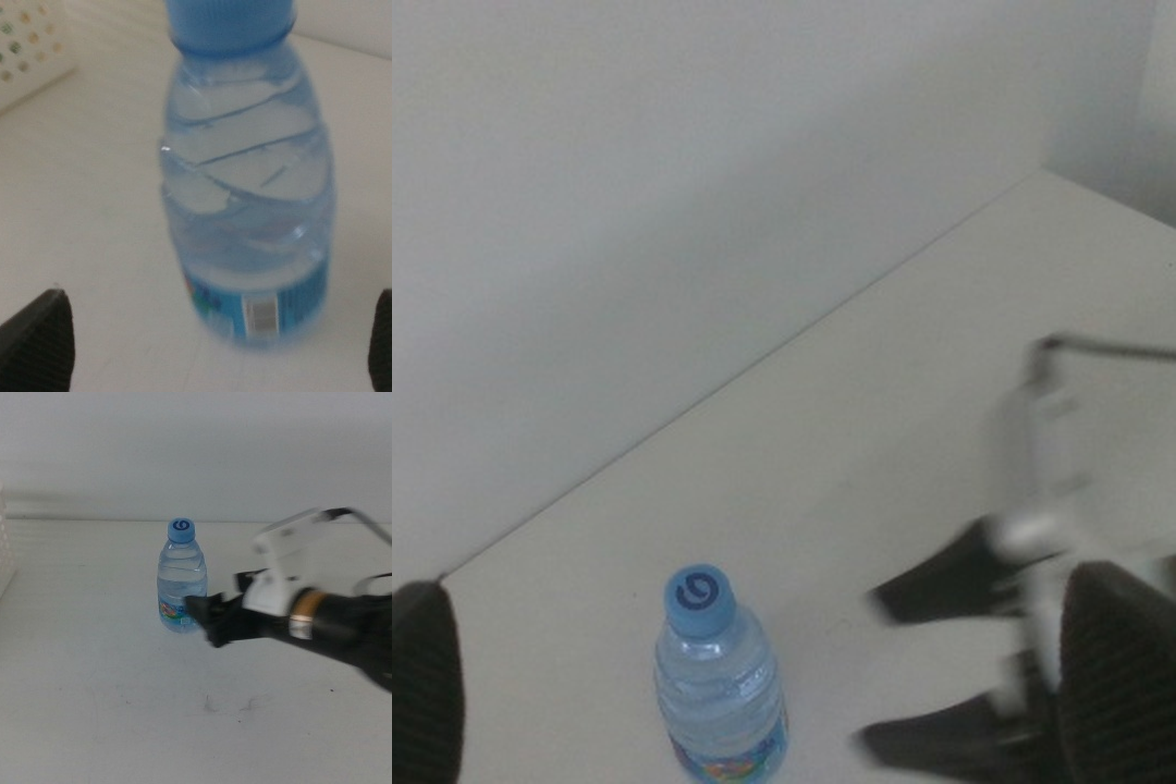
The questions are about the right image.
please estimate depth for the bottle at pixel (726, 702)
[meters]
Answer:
0.477 m
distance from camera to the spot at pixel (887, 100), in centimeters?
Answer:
72.0 cm
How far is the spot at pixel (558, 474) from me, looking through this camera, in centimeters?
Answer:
69.8 cm
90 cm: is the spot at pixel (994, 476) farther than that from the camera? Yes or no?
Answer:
no
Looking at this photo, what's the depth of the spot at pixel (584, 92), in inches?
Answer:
21.2 in
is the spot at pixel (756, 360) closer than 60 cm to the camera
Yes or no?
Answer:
no
